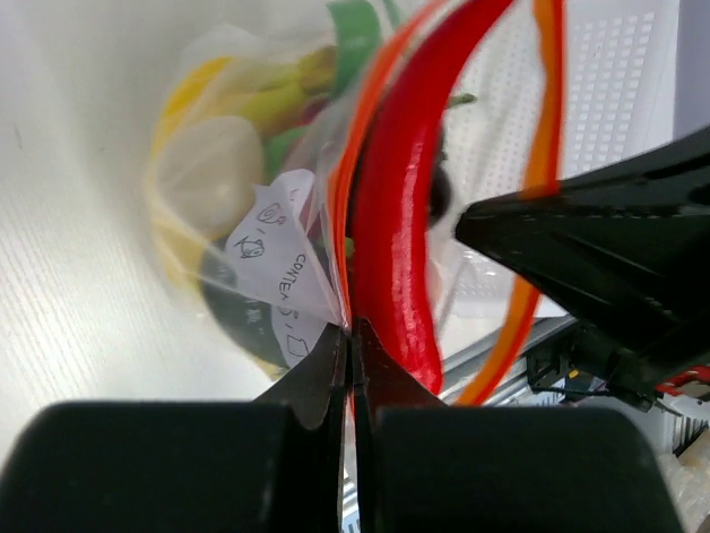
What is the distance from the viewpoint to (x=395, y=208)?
0.480 feet

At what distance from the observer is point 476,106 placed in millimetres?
447

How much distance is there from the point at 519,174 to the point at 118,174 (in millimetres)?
404

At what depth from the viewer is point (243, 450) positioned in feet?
0.105

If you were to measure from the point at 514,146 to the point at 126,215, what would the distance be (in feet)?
1.291

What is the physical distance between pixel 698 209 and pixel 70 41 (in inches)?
13.80

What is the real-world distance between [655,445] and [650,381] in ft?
2.869

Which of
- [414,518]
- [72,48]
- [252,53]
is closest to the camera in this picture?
[414,518]

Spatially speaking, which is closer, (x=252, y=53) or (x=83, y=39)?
(x=83, y=39)

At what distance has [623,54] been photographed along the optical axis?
46.7 centimetres

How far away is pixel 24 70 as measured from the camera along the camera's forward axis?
0.279 metres

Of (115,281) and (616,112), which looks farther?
(616,112)

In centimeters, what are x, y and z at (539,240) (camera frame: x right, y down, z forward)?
(6.6, -0.9, 15.6)

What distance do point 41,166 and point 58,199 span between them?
0.023m

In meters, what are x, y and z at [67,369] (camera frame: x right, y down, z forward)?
(-0.215, 0.077, 0.328)

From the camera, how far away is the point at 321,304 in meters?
0.146

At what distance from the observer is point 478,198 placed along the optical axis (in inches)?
18.72

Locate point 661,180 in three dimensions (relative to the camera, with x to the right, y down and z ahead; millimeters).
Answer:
(89, -25, 126)

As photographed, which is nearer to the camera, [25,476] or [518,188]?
[25,476]

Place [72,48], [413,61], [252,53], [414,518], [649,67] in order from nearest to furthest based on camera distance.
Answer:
[414,518] → [413,61] → [72,48] → [252,53] → [649,67]

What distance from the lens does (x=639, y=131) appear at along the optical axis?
47.6cm

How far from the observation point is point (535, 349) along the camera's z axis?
0.577m

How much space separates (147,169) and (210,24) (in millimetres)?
116
